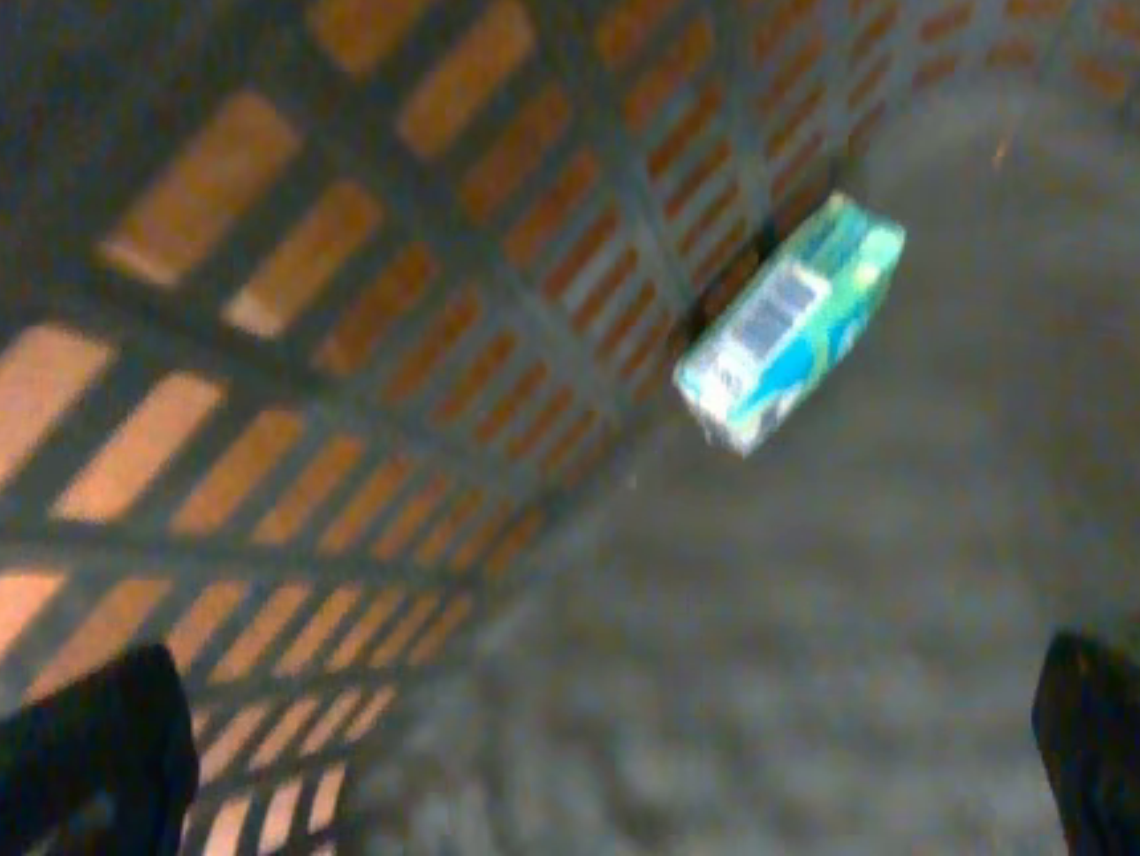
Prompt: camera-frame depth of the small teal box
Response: 24.2 cm

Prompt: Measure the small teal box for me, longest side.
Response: 8.0 cm

